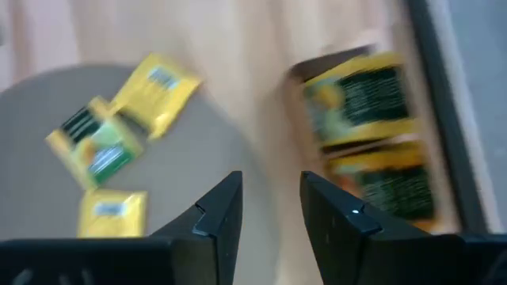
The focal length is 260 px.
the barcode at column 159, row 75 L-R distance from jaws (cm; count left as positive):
10.8
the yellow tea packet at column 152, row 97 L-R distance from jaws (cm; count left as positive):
11.4
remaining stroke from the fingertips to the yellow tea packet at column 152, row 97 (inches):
6.7
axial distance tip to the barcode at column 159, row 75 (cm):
18.4
